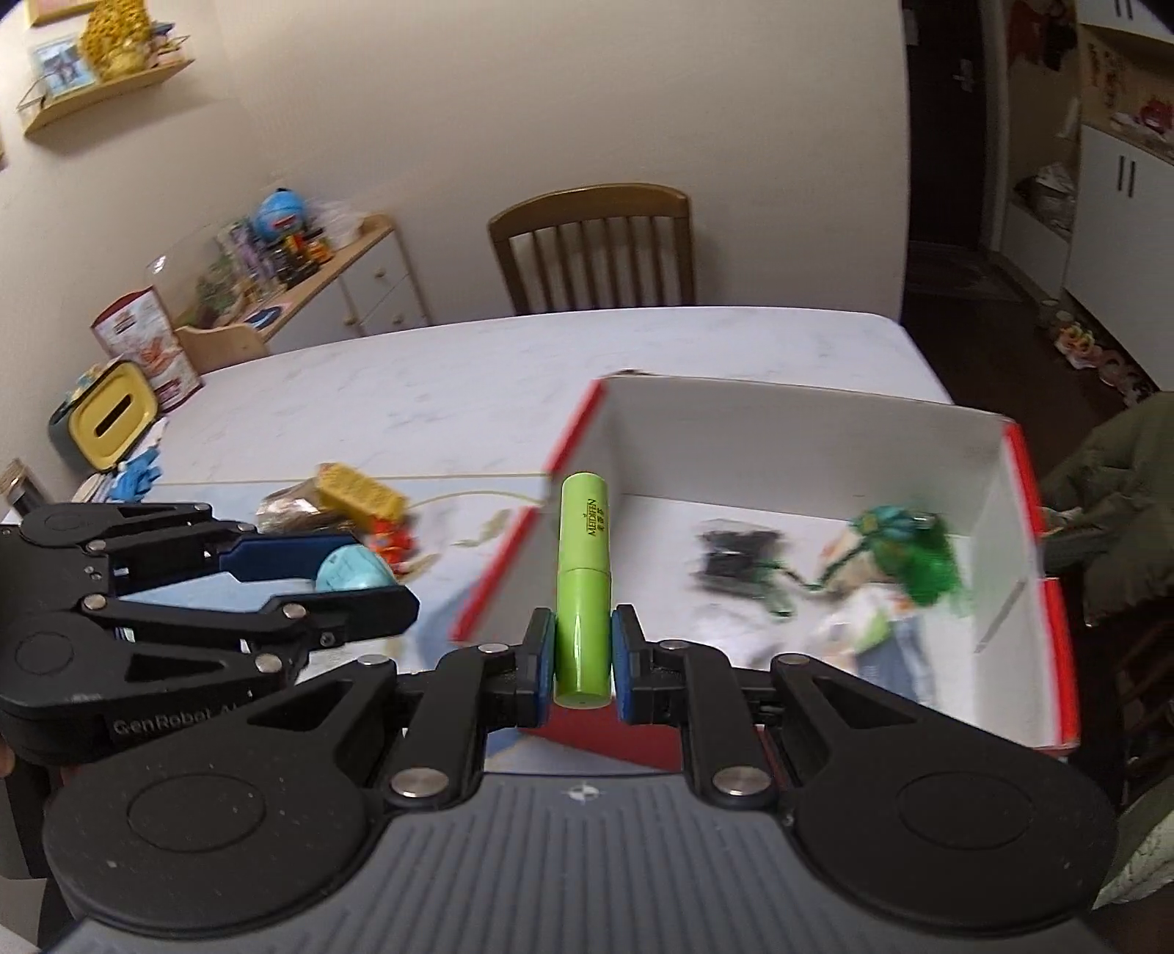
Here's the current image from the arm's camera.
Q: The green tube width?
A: Approximately 1.4 centimeters.
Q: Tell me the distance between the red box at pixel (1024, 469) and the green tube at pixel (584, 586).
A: About 26.7 centimeters apart.
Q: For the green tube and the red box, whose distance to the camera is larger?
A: The red box is the farther one.
